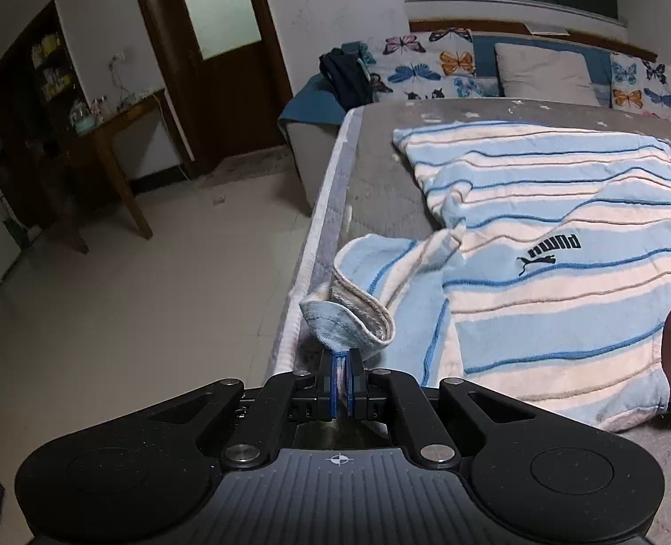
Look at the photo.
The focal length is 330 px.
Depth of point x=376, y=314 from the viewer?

It's about 0.157 metres away.

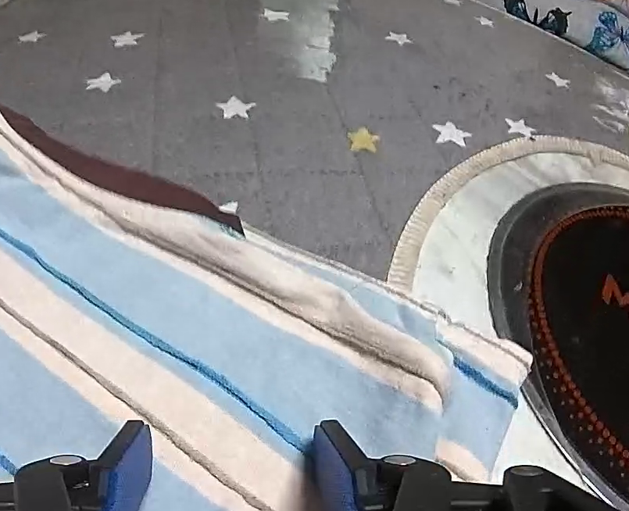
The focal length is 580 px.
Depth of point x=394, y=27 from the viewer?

It's about 0.474 metres away.

